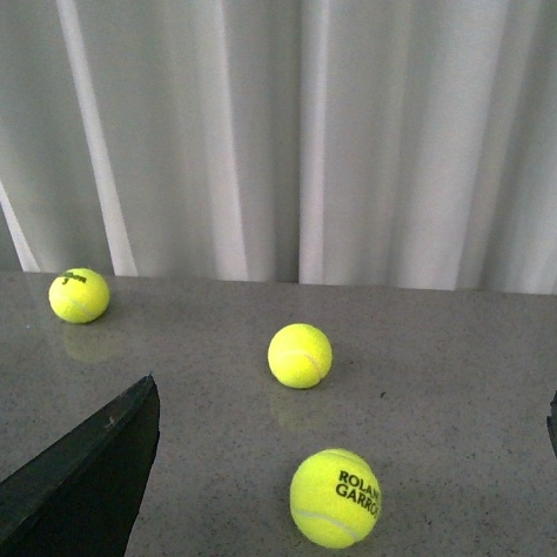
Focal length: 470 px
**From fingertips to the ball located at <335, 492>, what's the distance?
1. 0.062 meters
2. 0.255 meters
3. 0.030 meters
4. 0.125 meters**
2

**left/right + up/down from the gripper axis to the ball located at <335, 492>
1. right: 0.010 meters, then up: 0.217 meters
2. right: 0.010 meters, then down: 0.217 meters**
2

